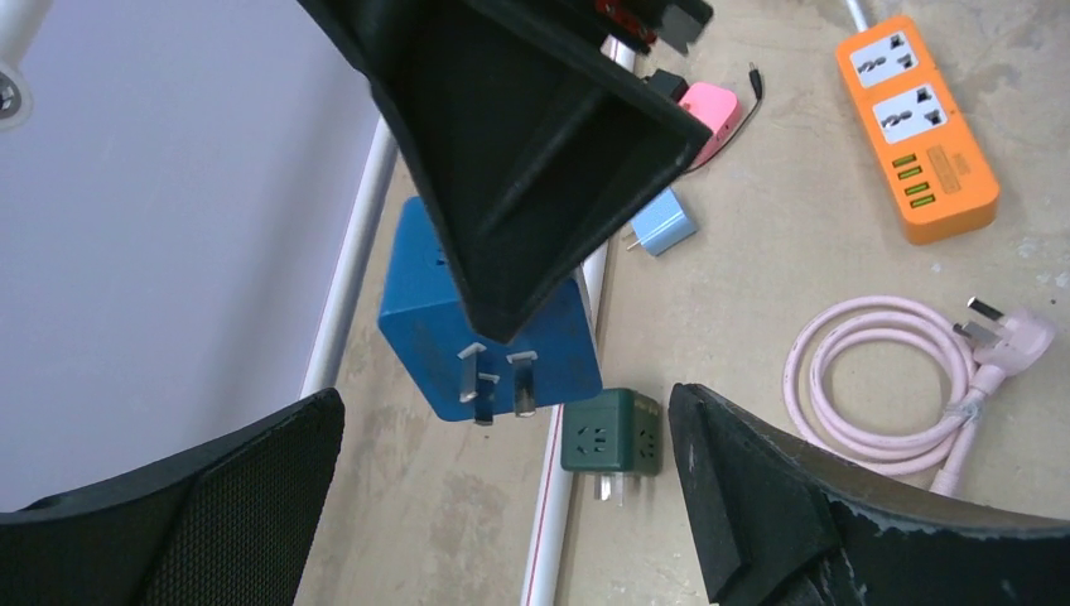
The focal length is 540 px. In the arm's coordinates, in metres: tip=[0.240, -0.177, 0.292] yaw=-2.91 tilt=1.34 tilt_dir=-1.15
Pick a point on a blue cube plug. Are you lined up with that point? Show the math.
Blue cube plug: pixel (481, 378)
Going straight down, the gripper lands at: (787, 488)
Gap right in the picture ≈ -0.019 m
Gap up in the picture ≈ 0.011 m
Picture right, in the arm's axes = (cos(yaw), sin(yaw)) = (cos(-2.91), sin(-2.91)) = (-0.973, -0.230)
Picture up, in the arm's axes = (-sin(yaw), cos(yaw)) = (0.230, -0.973)
Move = gap right × picture right + gap up × picture up = -0.019 × (-0.973, -0.230) + 0.011 × (0.230, -0.973) = (0.021, -0.006) m
Goal = tip + move = (0.240, -0.177) + (0.021, -0.006) = (0.261, -0.183) m
Distance to move = √(0.021² + (-0.006)²) = 0.022 m
Lined up (within 0.02 m)? 0.022 ≥ 0.02, so no
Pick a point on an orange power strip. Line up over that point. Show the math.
Orange power strip: pixel (938, 173)
Going straight down, the gripper lands at: (787, 488)
Gap right in the picture ≈ 0.128 m
Gap up in the picture ≈ 0.172 m
Picture right, in the arm's axes = (cos(yaw), sin(yaw)) = (cos(-2.91), sin(-2.91)) = (-0.973, -0.230)
Picture up, in the arm's axes = (-sin(yaw), cos(yaw)) = (0.230, -0.973)
Move = gap right × picture right + gap up × picture up = 0.128 × (-0.973, -0.230) + 0.172 × (0.230, -0.973) = (-0.085, -0.197) m
Goal = tip + move = (0.240, -0.177) + (-0.085, -0.197) = (0.155, -0.374) m
Distance to move = √((-0.085)² + (-0.197)²) = 0.215 m
Lined up before moving (within 0.02 m)? 0.215 ≥ 0.02, so no
